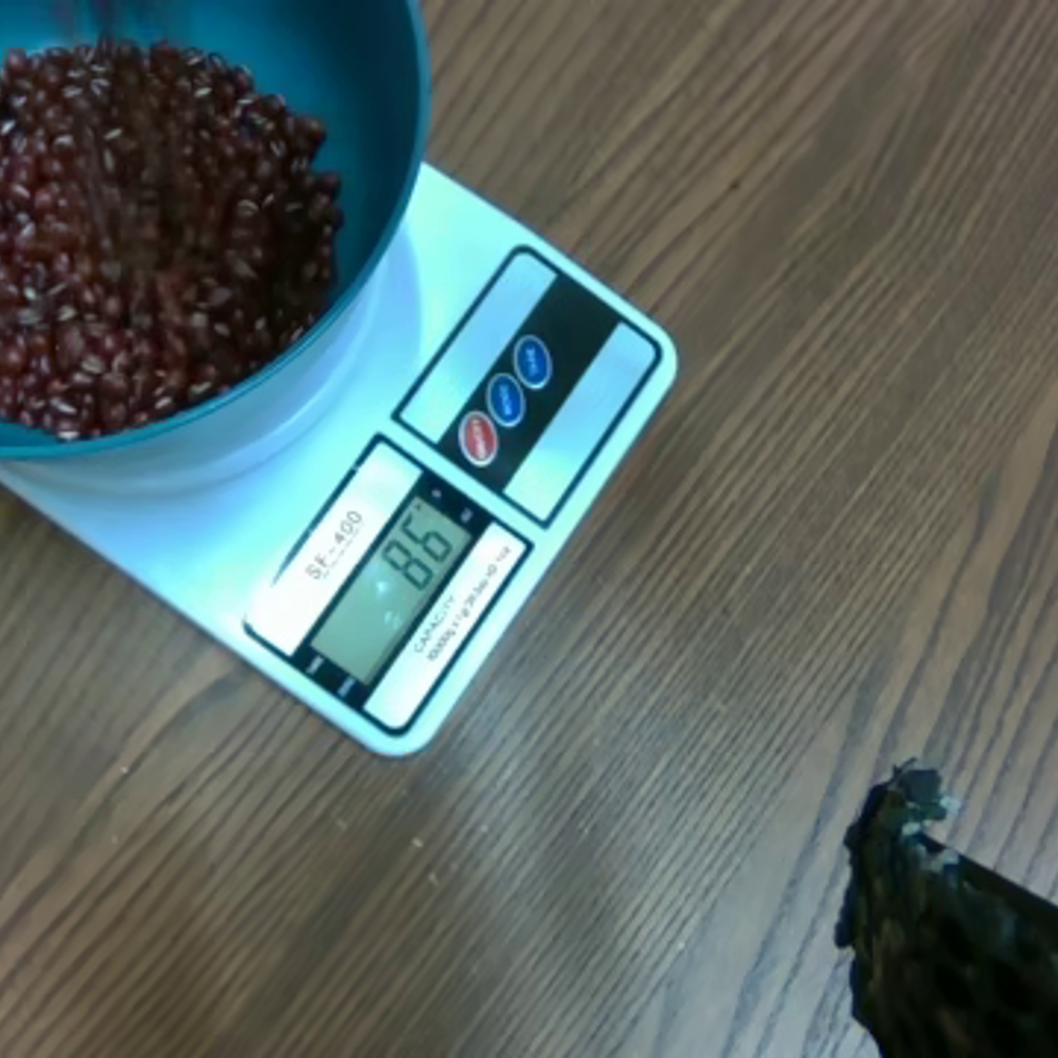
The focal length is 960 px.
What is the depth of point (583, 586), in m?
0.289
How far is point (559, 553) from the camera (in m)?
0.291
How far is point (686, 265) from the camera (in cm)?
31.0
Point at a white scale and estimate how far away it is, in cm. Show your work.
Location: (348, 518)
Opposite edges: (193, 618), (491, 207)
Apparent span = √((491 − 193)² + (618 − 207)²) = 508 px
True span ≈ 15.0 cm
Distance = focal length × true span / apparent span = 960 × 15.0 / 508 = 28.3 cm
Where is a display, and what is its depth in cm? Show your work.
Location: (418, 548)
Opposite edges: (338, 663), (444, 515)
Apparent span = √((444 − 338)² + (663 − 515)²) = 182 px
True span ≈ 5.1 cm
Distance = focal length × true span / apparent span = 960 × 5.1 / 182 = 26.9 cm
